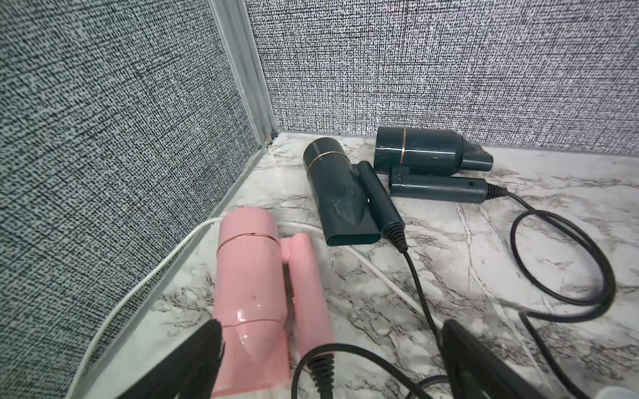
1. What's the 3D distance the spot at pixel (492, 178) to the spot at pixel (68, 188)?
Around 52 cm
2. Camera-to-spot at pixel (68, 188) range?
Around 23 cm
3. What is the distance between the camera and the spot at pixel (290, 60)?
Around 43 cm
